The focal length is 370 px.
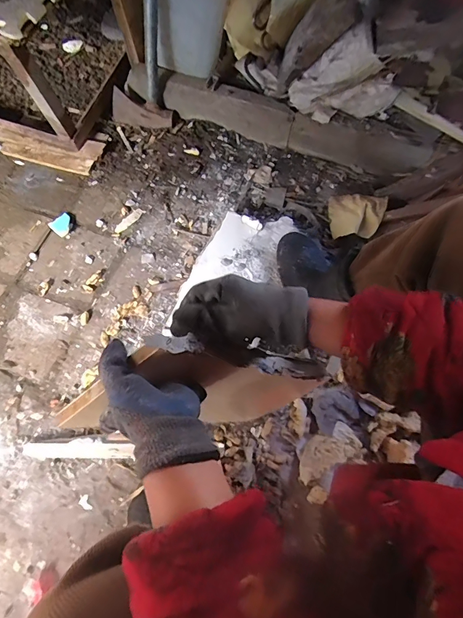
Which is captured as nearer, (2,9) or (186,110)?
(2,9)

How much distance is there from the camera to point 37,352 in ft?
2.729

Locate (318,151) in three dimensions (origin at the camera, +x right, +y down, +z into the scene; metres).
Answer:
(0.244, -0.442, 1.029)

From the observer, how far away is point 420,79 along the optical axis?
0.848 meters

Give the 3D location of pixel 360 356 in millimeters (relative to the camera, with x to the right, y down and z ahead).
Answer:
(128, 47, 377)

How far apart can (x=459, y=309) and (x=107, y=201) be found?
34.62 inches

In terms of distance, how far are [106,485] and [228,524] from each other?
542 millimetres

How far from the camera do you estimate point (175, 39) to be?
0.927 metres

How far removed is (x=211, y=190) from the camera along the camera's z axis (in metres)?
0.989

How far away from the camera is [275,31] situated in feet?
2.972

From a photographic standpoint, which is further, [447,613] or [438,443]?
[438,443]

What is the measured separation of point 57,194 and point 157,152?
0.296 meters

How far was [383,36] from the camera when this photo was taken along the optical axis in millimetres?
889

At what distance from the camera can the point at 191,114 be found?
1.043m

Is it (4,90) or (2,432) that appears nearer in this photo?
(2,432)

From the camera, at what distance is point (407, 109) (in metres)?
0.956

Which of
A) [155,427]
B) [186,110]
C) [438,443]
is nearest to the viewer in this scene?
[438,443]

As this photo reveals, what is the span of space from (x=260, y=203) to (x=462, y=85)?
52.7 centimetres

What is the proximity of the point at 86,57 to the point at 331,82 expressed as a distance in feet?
2.527

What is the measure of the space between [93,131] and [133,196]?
0.820ft

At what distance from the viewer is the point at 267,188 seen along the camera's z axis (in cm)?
100.1

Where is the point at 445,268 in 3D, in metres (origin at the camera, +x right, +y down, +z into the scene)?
(0.272, -0.052, 0.475)

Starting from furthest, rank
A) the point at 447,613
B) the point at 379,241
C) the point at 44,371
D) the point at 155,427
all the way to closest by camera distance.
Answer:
1. the point at 44,371
2. the point at 379,241
3. the point at 155,427
4. the point at 447,613
